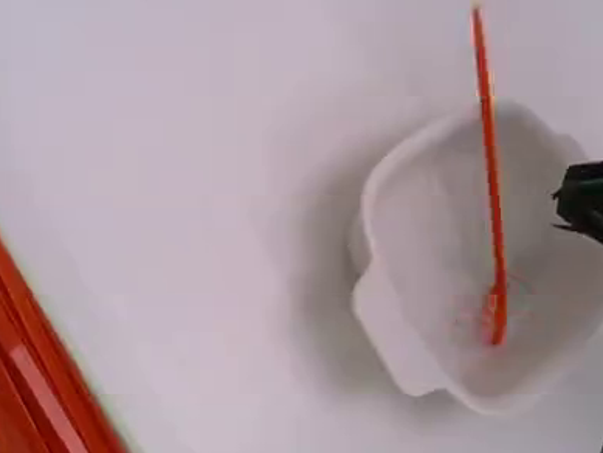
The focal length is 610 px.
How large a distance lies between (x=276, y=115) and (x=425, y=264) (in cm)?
11.8

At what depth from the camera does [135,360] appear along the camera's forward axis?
242mm

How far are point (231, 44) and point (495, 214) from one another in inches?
7.55

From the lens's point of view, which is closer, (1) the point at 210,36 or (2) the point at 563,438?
(1) the point at 210,36

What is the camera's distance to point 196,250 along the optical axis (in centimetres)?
27.3

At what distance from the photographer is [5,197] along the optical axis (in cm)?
23.6

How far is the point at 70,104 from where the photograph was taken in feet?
0.867

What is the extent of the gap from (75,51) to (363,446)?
226 mm

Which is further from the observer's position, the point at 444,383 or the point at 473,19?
the point at 473,19

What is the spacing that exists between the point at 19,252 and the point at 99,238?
0.105 feet

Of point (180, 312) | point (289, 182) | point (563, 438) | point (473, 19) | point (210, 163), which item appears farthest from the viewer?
point (473, 19)

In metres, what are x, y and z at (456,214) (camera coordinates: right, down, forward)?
(0.095, -0.007, 0.374)

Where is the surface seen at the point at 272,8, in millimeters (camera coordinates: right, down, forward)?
(-17, -125, 352)

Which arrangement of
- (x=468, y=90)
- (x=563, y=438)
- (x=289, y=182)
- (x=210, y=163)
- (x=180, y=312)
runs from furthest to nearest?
(x=468, y=90), (x=563, y=438), (x=289, y=182), (x=210, y=163), (x=180, y=312)

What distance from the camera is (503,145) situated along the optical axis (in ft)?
1.287

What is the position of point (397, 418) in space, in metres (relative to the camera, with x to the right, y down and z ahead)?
(0.049, 0.097, 0.303)

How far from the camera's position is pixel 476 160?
396mm

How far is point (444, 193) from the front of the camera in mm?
375

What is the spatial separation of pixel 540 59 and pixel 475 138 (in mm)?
171

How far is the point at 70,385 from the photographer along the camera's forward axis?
215mm

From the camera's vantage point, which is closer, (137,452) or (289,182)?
(137,452)

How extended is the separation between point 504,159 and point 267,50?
17.2 centimetres

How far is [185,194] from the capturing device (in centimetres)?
28.0
